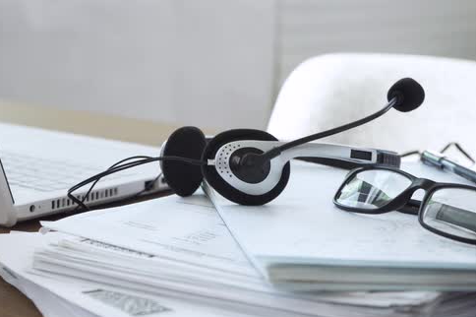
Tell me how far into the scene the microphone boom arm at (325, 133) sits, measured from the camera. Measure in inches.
27 inches.

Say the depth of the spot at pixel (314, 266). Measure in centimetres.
55 centimetres.

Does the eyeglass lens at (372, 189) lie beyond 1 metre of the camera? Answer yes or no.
No.

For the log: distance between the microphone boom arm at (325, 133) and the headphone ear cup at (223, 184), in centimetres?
8 centimetres.

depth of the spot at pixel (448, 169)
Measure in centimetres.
86 centimetres.

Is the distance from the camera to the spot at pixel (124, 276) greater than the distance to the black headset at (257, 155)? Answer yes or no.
No.

